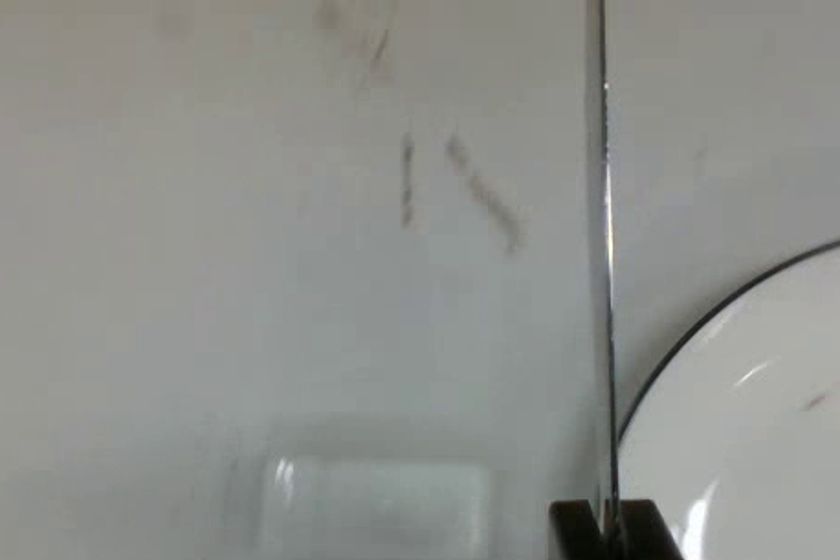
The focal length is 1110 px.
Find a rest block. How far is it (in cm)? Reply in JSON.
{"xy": [375, 505], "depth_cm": 36.4}
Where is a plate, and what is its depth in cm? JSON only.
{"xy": [833, 421], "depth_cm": 33.0}
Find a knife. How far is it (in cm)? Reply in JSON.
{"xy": [598, 241], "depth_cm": 35.8}
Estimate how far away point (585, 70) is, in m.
0.36
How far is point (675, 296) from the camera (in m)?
0.35
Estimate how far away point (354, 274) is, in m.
0.38
